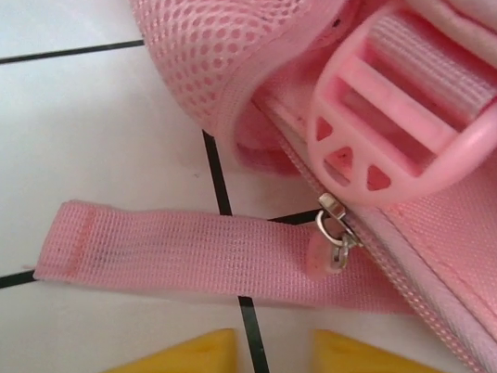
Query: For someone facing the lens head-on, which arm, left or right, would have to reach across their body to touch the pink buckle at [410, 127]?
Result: right
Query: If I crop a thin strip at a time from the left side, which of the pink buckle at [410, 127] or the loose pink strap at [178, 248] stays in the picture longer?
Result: the pink buckle
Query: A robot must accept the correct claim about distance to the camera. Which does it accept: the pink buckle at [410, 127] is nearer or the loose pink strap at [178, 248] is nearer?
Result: the pink buckle is nearer
